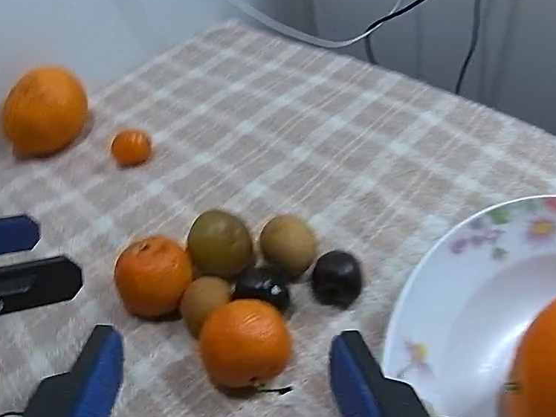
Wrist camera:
**Would you advise leaving a smaller empty area for the large orange near 42,116 than for the tangerine near 154,273 on a desk?**
No.

**Measuring each object's horizontal distance from the right edge of the image, which is closer, the large orange near 42,116 or the tangerine near 154,273?**
The tangerine.

**Suppose a half-photo thumbnail must exclude the part of the white flowered plate near 464,311. Which half, right or left, should it show?**
Left.

**If this photo were rotated 90 degrees clockwise, would the white flowered plate near 464,311 end up nearer the bottom or top?**
Bottom.

**If the robot visits the large orange near 42,116 first and then the tangerine near 154,273, which way does it travel between them, left or right?**
Right.

